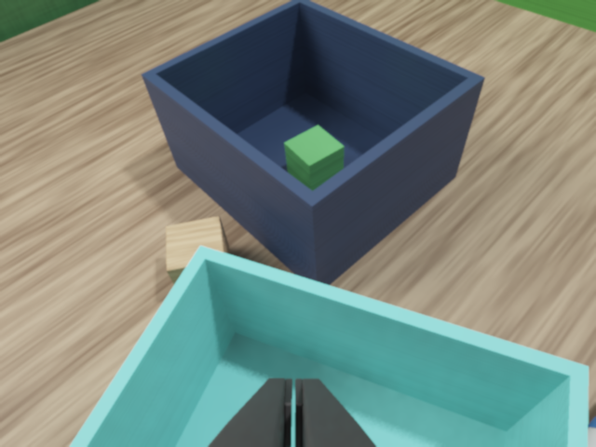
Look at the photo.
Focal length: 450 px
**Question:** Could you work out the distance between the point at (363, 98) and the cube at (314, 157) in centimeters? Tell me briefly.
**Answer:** Around 6.8 centimetres, point to point.

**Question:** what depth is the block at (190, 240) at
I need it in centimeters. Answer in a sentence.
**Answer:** The depth is 23.1 centimetres.

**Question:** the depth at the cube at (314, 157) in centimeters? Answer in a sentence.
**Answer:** It's 26.4 centimetres away.

